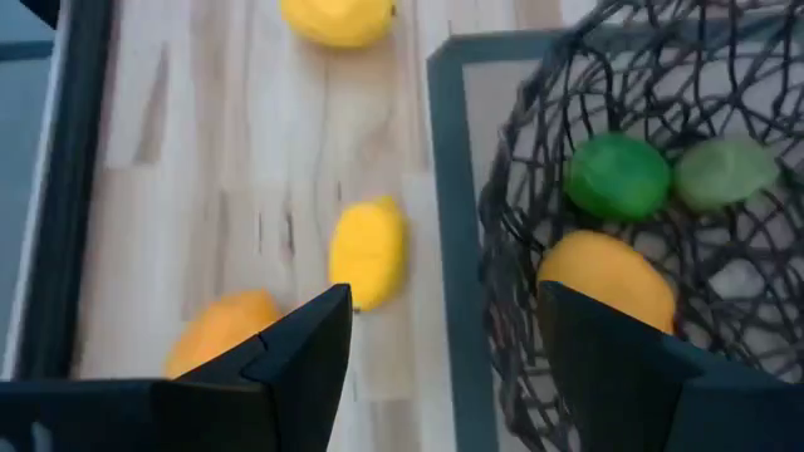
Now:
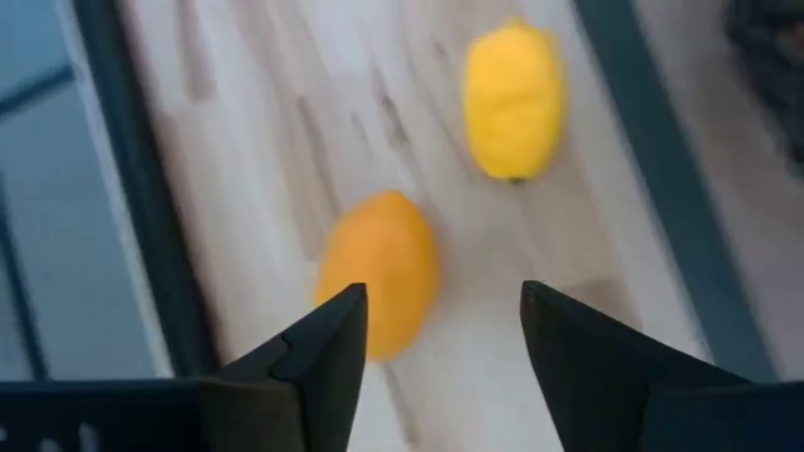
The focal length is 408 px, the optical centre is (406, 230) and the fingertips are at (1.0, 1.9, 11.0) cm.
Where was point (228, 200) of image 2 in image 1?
[132, 251]
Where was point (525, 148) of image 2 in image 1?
[363, 291]
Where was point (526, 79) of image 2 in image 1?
[376, 246]
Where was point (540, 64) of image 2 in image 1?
[390, 240]
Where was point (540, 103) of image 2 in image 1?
[380, 264]
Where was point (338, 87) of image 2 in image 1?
[256, 194]
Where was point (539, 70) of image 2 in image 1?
[385, 243]
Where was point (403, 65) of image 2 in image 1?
[309, 196]
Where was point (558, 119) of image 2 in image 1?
[392, 278]
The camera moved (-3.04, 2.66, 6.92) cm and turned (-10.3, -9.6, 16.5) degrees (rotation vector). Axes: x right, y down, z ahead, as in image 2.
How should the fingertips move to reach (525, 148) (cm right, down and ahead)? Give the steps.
Match in image 1: (363, 291)
Lens distortion: small
Without the rotation = (363, 291) rotated by (10.3, 9.6, -16.5) degrees = (439, 218)
Disparity in x = 439 - 525 = -86 px
Pixels from centre = 439 - 406 = 33 px
Depth = (focal length * move right - pixels from centre * move ahead) / disparity = (408 * (-3.04) - 33 * 6.92) / (-86) = (-1240.32 - 228.36) / (-86) = -1468.68 / (-86) = 17.1 cm
Right of the camera = (x - centre x) * depth / focal length = (525 - 406) * 17.1 / 408 = 5.0 cm
Down from the camera = (y - centre y) * depth / focal length = (148 - 230) * 17.1 / 408 = -3.4 cm
Offset = (right, down, depth) - fingertips = (5.0, -3.4, 17.1) - (1.0, 1.9, 11.0) = (4.0, -5.3, 6.1) cm
Would the fingertips close on that exact spot? no
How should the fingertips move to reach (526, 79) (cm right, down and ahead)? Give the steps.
Match in image 1: (376, 246)
Lens distortion: small
Without the rotation = (376, 246) rotated by (10.3, 9.6, -16.5) degrees = (439, 171)
Disparity in y = 171 - 79 = 92 px
Pixels from centre = 171 - 230 = -59 px
Depth = (focal length * move down - pixels from centre * move ahead) / disparity = (408 * 2.66 - (-59) * 6.92) / 92 = (1085.28 - (-408.28)) / 92 = 1493.56 / 92 = 16.2 cm
Right of the camera = (x - centre x) * depth / focal length = (526 - 406) * 16.2 / 408 = 4.8 cm
Down from the camera = (y - centre y) * depth / focal length = (79 - 230) * 16.2 / 408 = -6.0 cm
Offset = (right, down, depth) - fingertips = (4.8, -6.0, 16.2) - (1.0, 1.9, 11.0) = (3.8, -7.9, 5.2) cm
Would the fingertips close on that exact spot? no
